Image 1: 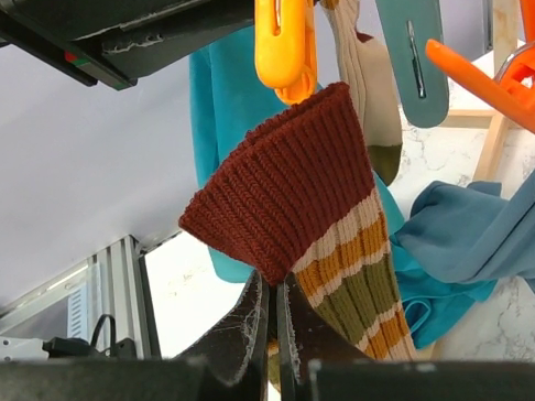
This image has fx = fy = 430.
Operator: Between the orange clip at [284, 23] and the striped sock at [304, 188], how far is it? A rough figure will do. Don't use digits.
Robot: Five centimetres
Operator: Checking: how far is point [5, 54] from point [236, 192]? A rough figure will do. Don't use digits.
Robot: Fifty-five centimetres
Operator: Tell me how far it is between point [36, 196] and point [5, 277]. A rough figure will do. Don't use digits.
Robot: Nineteen centimetres
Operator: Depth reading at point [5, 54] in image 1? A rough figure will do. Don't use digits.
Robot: Fifty-four centimetres
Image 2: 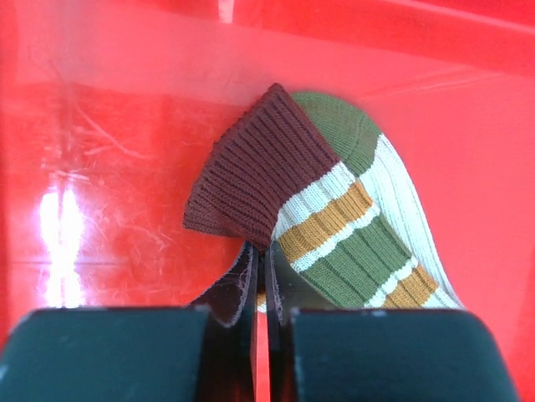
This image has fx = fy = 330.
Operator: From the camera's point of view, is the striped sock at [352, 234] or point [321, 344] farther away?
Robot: The striped sock at [352, 234]
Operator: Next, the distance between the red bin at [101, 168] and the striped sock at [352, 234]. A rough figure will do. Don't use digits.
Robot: Eleven centimetres
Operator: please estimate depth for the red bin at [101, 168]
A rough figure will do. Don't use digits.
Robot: Thirteen centimetres
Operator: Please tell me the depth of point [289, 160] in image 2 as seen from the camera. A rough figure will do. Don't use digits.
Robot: Fourteen centimetres
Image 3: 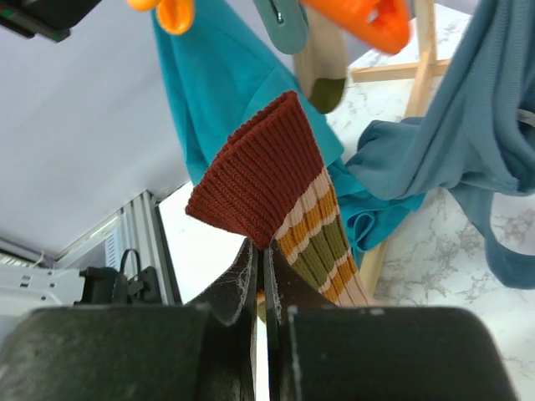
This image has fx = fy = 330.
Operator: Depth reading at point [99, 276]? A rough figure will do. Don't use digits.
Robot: Forty-six centimetres
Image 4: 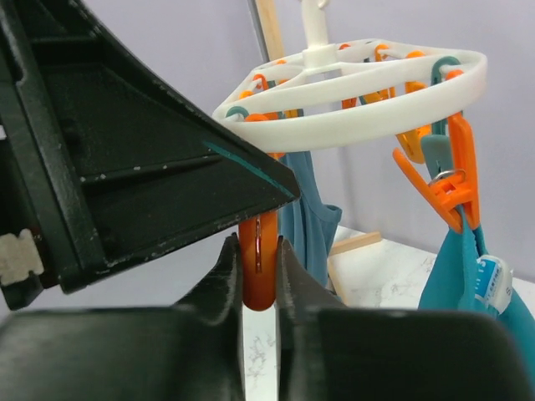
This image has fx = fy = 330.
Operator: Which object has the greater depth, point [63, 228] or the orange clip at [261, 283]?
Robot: The orange clip at [261, 283]
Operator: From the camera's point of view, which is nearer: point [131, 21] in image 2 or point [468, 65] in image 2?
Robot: Point [131, 21] in image 2
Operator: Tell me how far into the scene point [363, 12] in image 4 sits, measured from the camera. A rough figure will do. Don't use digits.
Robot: Fifty-one centimetres
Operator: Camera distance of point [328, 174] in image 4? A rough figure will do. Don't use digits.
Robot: Seventy-six centimetres
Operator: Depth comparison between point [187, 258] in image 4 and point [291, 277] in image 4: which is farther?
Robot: Point [187, 258] in image 4
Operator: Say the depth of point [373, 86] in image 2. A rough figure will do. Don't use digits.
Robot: Fifteen centimetres
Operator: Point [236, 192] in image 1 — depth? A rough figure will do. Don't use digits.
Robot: Thirteen centimetres
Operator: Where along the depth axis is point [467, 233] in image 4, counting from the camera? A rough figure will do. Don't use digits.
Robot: Sixteen centimetres
